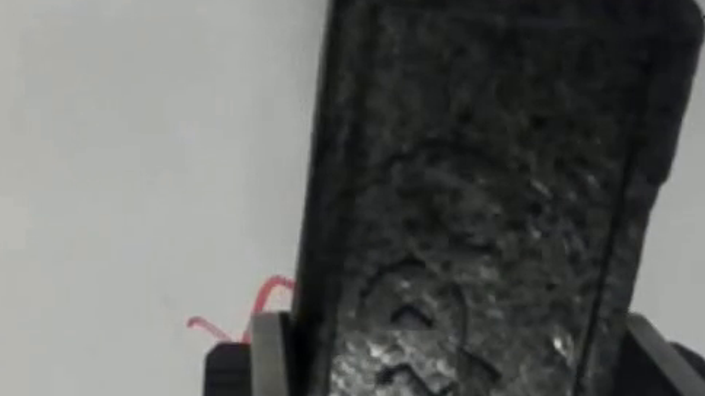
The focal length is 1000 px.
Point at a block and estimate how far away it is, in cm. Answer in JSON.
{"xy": [488, 265], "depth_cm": 15.2}
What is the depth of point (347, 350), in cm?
15.7
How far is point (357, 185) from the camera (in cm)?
15.1
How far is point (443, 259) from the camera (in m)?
0.152
